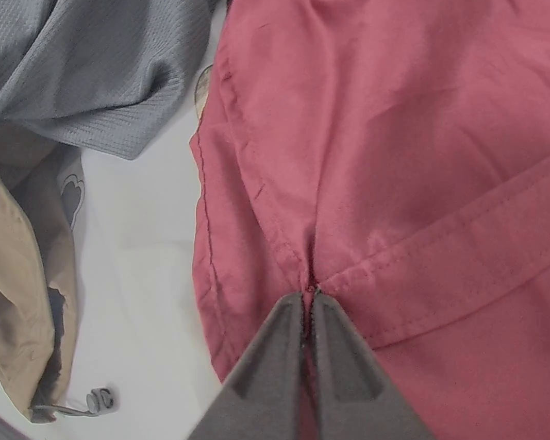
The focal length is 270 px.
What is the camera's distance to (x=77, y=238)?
0.474ft

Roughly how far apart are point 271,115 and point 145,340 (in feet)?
0.358

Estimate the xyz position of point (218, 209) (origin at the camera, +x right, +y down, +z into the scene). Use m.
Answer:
(-0.021, -0.004, 0.103)

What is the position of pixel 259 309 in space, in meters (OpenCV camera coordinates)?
(-0.006, 0.031, 0.092)

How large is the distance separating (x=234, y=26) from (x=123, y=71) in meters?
0.065

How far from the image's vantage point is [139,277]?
116 millimetres

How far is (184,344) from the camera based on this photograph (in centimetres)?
9.9

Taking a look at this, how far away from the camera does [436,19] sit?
8.1 centimetres

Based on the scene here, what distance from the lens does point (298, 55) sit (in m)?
0.104

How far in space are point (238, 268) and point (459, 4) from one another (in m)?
0.151

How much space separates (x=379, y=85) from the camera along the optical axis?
8.7 cm

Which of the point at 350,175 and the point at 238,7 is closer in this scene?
the point at 350,175

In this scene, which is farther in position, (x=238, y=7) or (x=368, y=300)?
(x=238, y=7)

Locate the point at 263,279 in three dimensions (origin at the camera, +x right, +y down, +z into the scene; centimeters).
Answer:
(-0.4, 2.1, 9.5)

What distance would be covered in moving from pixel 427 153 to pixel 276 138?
0.058 metres

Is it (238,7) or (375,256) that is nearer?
(375,256)

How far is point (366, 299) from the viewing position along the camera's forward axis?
0.286 feet

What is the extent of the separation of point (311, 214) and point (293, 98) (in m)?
0.048

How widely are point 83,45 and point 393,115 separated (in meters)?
0.147

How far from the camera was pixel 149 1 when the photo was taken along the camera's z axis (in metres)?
0.108

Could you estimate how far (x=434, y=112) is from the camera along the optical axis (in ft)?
0.276
